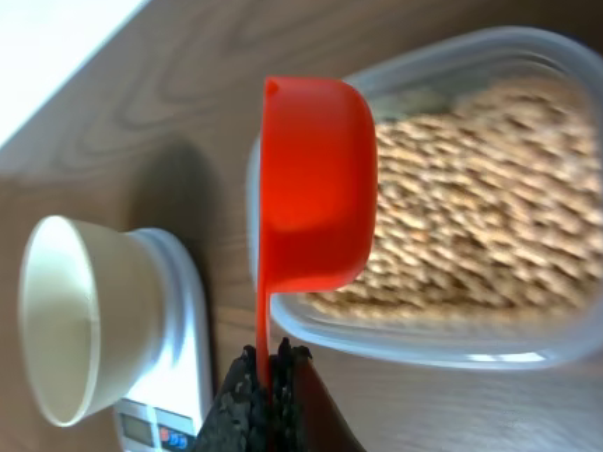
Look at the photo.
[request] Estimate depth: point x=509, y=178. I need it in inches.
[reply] 7.0 inches
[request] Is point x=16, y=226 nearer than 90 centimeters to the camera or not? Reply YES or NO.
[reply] YES
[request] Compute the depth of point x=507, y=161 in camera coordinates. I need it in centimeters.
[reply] 17.8 centimeters
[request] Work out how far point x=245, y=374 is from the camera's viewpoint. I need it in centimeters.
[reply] 8.8 centimeters
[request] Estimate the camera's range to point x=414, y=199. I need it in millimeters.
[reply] 205 millimeters
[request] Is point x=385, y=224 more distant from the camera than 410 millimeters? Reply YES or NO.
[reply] NO
